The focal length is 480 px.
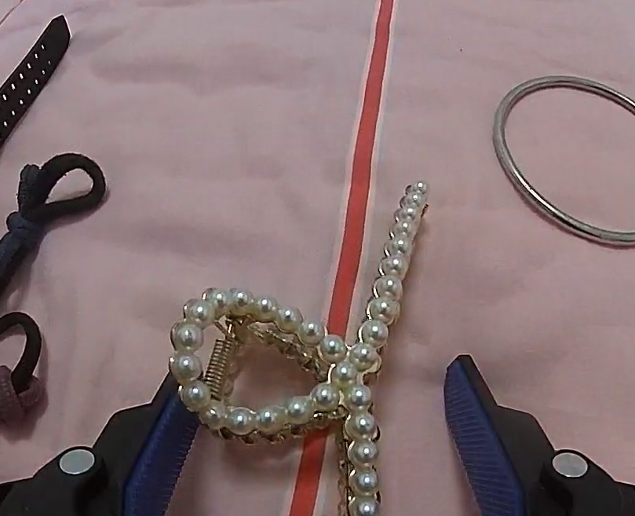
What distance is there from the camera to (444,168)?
144 mm

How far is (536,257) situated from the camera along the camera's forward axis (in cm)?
12.5

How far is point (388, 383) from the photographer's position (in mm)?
115

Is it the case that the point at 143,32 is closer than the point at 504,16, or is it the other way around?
the point at 504,16

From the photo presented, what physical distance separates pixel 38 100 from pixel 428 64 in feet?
0.585

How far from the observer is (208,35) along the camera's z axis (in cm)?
19.5

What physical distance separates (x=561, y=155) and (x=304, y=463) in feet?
0.397

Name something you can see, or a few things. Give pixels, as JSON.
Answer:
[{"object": "larger plain metal bangle", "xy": [501, 145]}]

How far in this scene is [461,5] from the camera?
18.5cm

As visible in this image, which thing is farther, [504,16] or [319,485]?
[504,16]

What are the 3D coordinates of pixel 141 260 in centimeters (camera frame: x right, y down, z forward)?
(-5.5, 0.1, 14.3)

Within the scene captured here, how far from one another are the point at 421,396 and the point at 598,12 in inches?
7.60

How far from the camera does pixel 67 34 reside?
21.0 cm

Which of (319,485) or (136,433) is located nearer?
(136,433)

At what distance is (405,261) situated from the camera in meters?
0.122

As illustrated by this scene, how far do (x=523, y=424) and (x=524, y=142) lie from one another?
0.096 meters

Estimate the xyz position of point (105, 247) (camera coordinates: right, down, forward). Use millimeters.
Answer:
(-69, -4, 148)

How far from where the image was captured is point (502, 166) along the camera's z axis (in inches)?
5.55
